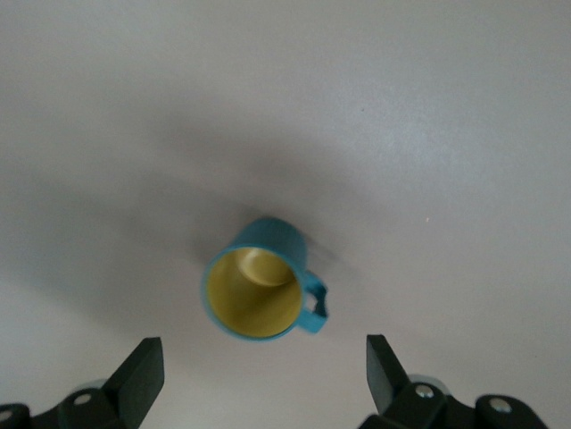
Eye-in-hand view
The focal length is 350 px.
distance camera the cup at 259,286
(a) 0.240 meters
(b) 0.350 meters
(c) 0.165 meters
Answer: b
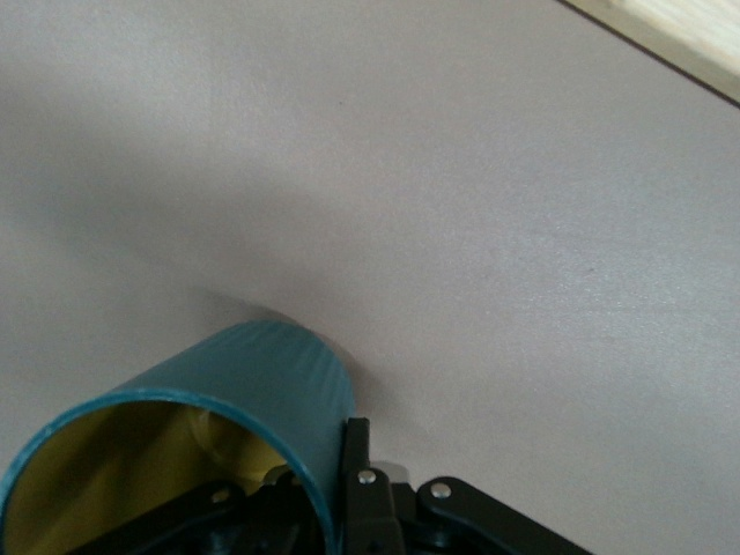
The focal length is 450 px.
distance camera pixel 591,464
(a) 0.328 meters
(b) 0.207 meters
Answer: b
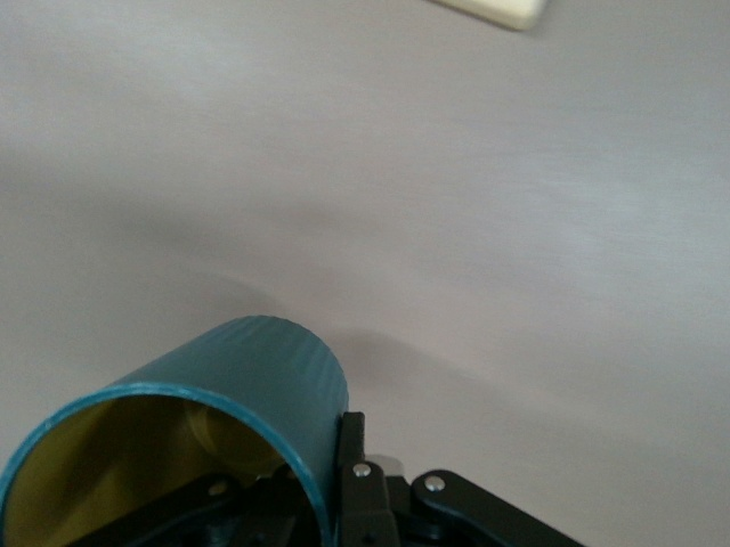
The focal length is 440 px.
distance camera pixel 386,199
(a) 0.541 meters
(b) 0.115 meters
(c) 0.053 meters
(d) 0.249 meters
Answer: d
